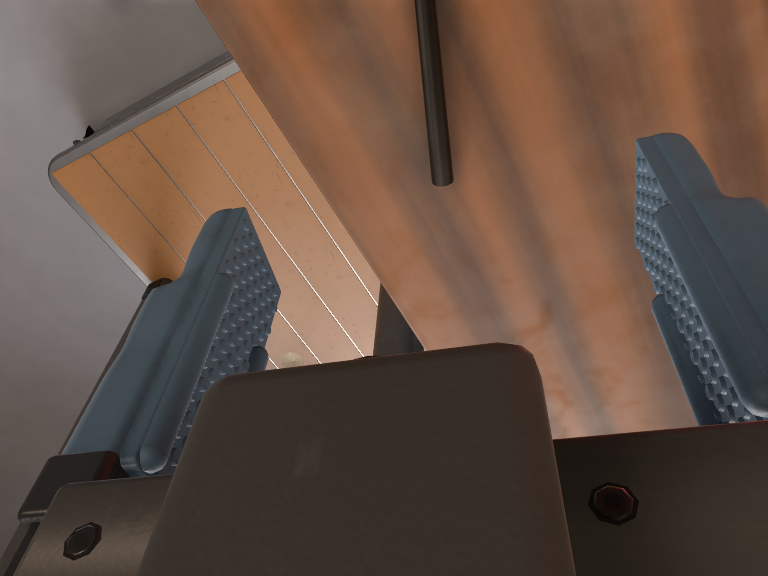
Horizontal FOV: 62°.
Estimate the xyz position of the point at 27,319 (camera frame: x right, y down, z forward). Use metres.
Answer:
(-0.824, 0.073, 1.479)

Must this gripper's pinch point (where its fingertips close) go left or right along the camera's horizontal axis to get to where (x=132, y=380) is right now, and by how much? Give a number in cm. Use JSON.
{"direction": "left", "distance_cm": 5.8}

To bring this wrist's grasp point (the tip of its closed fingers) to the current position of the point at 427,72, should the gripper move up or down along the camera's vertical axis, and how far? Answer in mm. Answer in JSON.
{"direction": "up", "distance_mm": 70}

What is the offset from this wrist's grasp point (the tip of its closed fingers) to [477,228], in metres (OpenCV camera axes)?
(0.032, -0.013, 0.156)

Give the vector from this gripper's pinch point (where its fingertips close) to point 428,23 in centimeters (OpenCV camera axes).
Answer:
(0.3, -8.5, 8.7)

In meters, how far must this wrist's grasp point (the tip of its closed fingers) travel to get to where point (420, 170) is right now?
0.143

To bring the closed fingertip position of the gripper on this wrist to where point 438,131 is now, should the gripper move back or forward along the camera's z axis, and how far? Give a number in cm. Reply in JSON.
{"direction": "forward", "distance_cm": 11.5}

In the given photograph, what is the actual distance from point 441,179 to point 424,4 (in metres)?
0.075

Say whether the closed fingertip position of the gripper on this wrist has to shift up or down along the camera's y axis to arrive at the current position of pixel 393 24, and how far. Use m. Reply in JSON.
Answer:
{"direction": "up", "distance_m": 0.089}

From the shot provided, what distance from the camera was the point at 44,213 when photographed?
1285 millimetres

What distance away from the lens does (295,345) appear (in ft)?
4.199

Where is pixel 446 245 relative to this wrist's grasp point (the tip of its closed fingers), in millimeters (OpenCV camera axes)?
(18, -5, 164)

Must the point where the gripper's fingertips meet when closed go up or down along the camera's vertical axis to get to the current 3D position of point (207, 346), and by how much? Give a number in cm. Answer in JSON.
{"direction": "down", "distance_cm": 2.7}

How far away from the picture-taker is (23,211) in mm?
1285

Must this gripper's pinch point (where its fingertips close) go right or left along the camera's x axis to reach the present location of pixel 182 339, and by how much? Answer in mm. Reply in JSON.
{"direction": "left", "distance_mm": 51}

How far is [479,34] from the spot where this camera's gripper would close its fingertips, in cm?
13.2

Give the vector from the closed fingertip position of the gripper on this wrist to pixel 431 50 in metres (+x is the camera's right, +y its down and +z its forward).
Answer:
(0.005, -0.077, 0.093)

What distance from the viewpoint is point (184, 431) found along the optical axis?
11.5 cm
